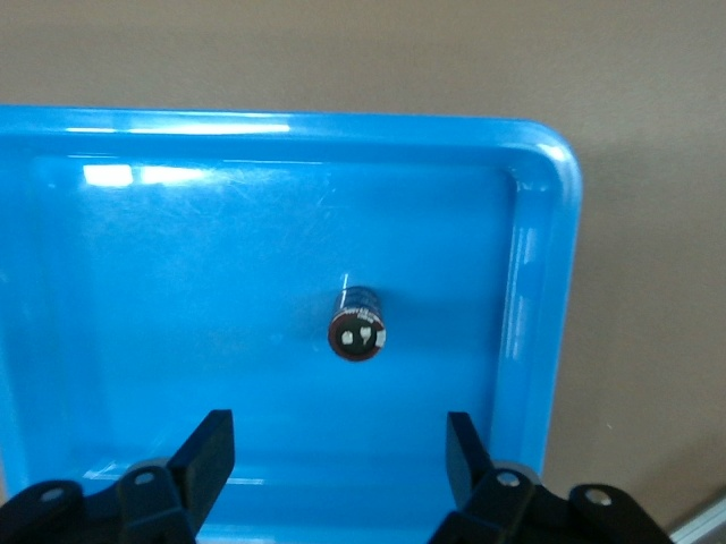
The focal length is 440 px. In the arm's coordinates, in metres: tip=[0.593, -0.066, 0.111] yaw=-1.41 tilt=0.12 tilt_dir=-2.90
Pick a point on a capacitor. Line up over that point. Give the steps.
Capacitor: at (356, 331)
Going straight down, the gripper lands at: (345, 366)
Offset right in the image ≈ 0.006 m
Offset up in the image ≈ 0.019 m
Image right, in the arm's axes = (cos(yaw), sin(yaw)) = (cos(-1.41), sin(-1.41)) = (0.160, -0.987)
Image up, in the arm's axes = (-sin(yaw), cos(yaw)) = (0.987, 0.160)
Move = offset right * image right + offset up * image up = 0.006 * (0.160, -0.987) + 0.019 * (0.987, 0.160) = (0.020, -0.003) m
Target = tip + move = (0.593, -0.066) + (0.020, -0.003) = (0.613, -0.069) m
Length of the move = sqrt(0.020^2 + (-0.003)^2) = 0.02022 m
Lined up before moving (within 0.02 m)? 0.02022 >= 0.02, so no
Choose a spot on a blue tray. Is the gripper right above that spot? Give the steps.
Blue tray: at (183, 246)
Going straight down, the gripper lands at: (345, 366)
Offset right in the image ≈ -0.098 m
Offset up in the image ≈ 0.060 m
Image right, in the arm's axes = (cos(yaw), sin(yaw)) = (cos(-1.41), sin(-1.41)) = (0.160, -0.987)
Image up, in the arm's axes = (-sin(yaw), cos(yaw)) = (0.987, 0.160)
Move = offset right * image right + offset up * image up = -0.098 * (0.160, -0.987) + 0.060 * (0.987, 0.160) = (0.044, 0.106) m
Target = tip + move = (0.593, -0.066) + (0.044, 0.106) = (0.637, 0.040) m
Length of the move = sqrt(0.044^2 + 0.106^2) = 0.115 m
Lined up (within 0.02 m)? 0.115 >= 0.02, so no
